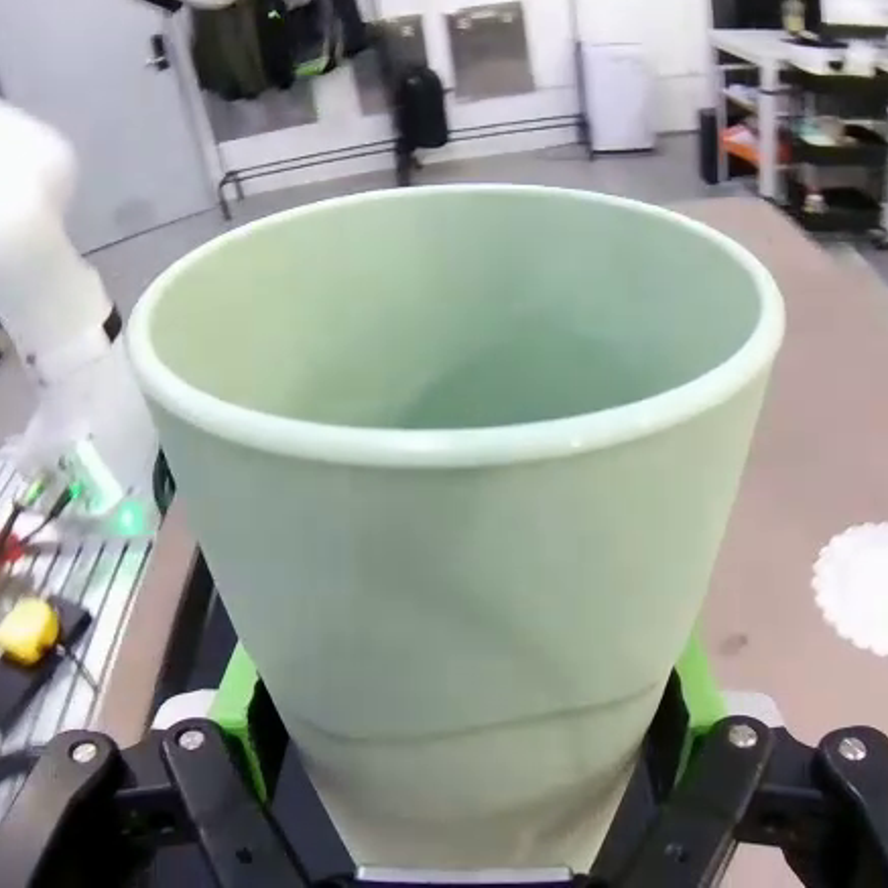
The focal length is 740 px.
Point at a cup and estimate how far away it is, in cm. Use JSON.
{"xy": [460, 525], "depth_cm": 6.4}
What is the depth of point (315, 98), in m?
3.705
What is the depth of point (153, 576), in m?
0.454
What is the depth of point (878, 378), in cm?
49.5
